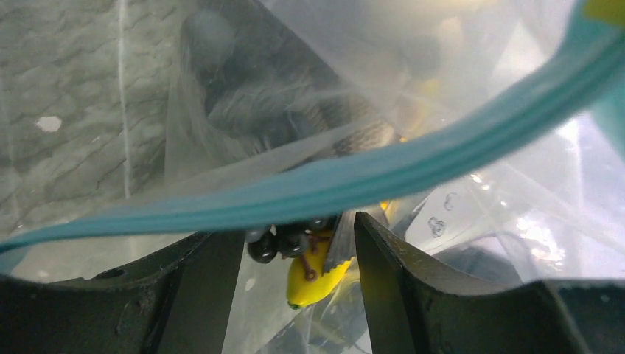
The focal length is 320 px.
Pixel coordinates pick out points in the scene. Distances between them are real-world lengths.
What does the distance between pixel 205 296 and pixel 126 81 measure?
4.14 inches

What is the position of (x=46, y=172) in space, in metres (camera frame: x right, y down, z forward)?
(-0.111, -0.003, 0.132)

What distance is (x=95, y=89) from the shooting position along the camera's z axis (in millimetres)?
135

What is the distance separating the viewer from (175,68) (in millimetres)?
155

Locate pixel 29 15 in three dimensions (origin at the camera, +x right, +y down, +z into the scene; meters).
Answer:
(-0.103, -0.059, 0.115)

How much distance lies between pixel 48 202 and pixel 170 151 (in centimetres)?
5.6

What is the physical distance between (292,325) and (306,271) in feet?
0.436

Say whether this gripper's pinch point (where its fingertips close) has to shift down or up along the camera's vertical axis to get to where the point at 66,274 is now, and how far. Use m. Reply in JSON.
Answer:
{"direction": "down", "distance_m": 0.028}

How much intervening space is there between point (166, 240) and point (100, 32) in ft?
0.354

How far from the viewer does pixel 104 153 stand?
0.474 ft

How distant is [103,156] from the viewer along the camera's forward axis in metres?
0.145

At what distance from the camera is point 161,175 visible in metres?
0.166

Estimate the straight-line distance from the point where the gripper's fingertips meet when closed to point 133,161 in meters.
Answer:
0.085

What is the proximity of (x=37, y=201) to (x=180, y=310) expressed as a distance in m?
0.103

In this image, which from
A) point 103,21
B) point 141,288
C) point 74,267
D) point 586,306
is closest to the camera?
point 586,306

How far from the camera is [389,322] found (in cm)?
8.2

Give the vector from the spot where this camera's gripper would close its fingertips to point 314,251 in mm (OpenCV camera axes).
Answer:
(8, 26, 41)

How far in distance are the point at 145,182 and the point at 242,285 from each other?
0.355 feet

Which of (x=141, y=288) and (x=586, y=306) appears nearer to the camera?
(x=586, y=306)

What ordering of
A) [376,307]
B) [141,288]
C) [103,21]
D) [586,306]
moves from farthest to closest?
[103,21]
[376,307]
[141,288]
[586,306]

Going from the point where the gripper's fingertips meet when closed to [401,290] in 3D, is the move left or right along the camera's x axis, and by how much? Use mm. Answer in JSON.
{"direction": "right", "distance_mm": 26}

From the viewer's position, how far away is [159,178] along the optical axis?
166mm

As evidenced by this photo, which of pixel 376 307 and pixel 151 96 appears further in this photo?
pixel 151 96

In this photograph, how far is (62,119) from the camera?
0.428 ft

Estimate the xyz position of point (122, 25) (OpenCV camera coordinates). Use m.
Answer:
(-0.081, -0.066, 0.135)

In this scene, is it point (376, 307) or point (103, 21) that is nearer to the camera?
point (376, 307)

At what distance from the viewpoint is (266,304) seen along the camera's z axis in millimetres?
256
